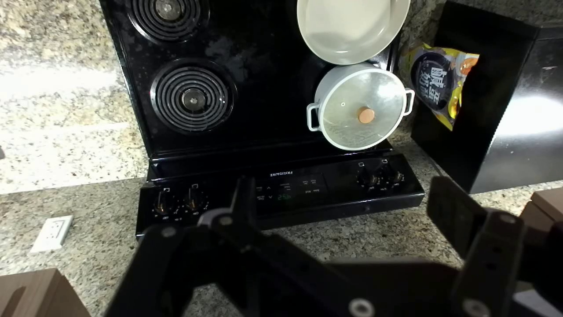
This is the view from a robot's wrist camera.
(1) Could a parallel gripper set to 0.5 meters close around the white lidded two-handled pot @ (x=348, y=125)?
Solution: yep
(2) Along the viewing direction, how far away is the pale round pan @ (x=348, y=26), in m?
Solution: about 0.818 meters
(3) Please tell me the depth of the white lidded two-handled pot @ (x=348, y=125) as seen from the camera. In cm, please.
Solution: about 88.2 centimeters
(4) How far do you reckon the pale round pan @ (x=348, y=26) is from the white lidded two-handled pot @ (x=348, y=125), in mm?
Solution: about 254 millimeters
